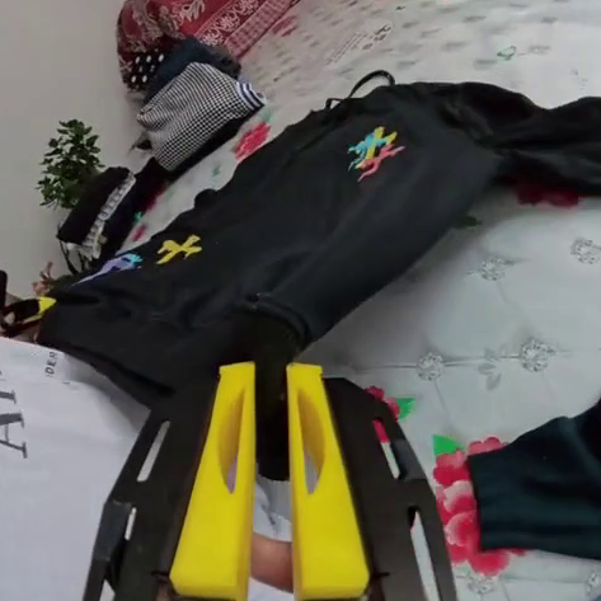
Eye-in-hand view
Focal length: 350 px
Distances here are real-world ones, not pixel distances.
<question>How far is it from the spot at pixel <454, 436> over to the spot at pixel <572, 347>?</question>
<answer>160 millimeters.</answer>
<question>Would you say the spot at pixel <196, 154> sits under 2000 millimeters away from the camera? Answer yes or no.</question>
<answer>Yes.</answer>
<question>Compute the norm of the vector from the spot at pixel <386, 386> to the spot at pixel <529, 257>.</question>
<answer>236 millimeters.</answer>
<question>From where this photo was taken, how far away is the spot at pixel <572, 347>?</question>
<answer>316 millimeters.</answer>
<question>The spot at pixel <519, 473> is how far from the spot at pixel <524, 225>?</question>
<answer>293 millimeters.</answer>
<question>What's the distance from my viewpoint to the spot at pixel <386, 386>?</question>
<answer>419 millimeters.</answer>
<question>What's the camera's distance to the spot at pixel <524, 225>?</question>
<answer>408 millimeters.</answer>
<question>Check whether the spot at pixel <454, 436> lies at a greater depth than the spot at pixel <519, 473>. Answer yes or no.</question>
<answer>Yes.</answer>
